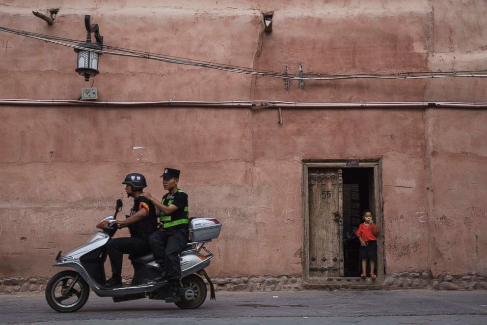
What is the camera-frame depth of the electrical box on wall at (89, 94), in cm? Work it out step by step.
Opposite edges: (78, 99), (97, 99)
Actual size across the line of sight ≈ 33.0 cm
Size in the image = 97 - 78 = 19 px
Focal length ≈ 570 px
Depth = focal length * actual size / size in the image = 570 * 33.0 / 19 = 990.0 cm
